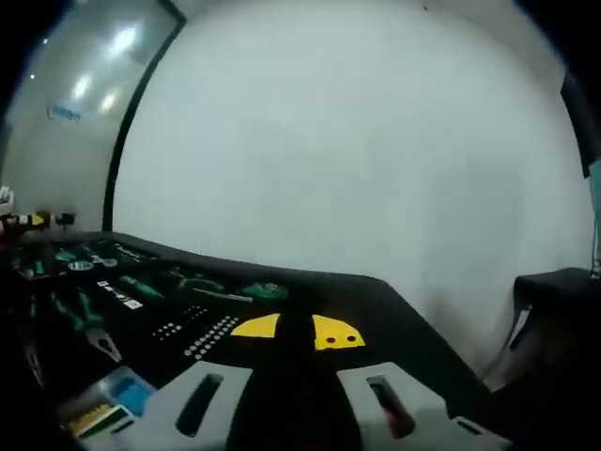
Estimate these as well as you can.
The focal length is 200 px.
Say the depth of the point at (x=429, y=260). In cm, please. 48.6 cm
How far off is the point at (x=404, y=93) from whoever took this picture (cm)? 48.7 cm
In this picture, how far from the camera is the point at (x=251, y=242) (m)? 0.566 m
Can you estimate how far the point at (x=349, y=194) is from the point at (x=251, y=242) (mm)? 312 mm
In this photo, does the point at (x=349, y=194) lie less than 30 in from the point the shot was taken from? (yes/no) yes
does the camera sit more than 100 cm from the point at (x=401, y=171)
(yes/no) no
